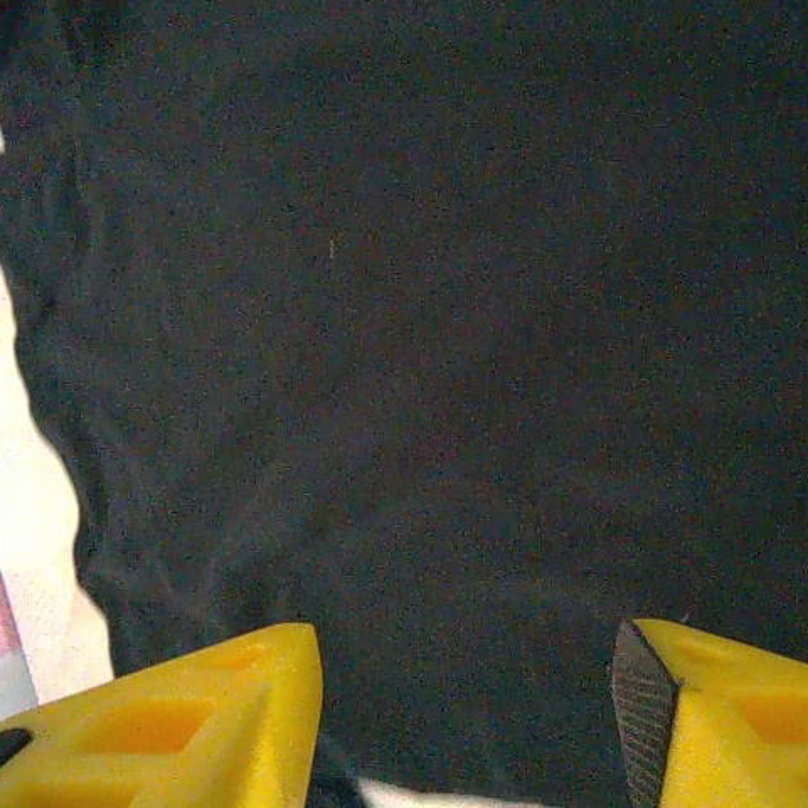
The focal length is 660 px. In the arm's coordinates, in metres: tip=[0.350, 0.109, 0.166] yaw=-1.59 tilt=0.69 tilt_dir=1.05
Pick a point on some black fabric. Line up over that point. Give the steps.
Black fabric: pixel (515, 337)
Where the gripper would land: (742, 450)
Error right in the image: about -0.087 m
Error up in the image: about 0.036 m
Image right, in the arm's axes = (cos(yaw), sin(yaw)) = (cos(-1.59), sin(-1.59)) = (-0.019, -1.000)
Image up, in the arm's axes = (-sin(yaw), cos(yaw)) = (1.000, -0.019)
Move = error right * image right + error up * image up = -0.087 * (-0.019, -1.000) + 0.036 * (1.000, -0.019) = (0.038, 0.086) m
Target = tip + move = (0.350, 0.109) + (0.038, 0.086) = (0.388, 0.195) m
Distance to move = sqrt(0.038^2 + 0.086^2) = 0.094 m
Lined up to begin with (within 0.02 m)? 0.094 >= 0.02, so no
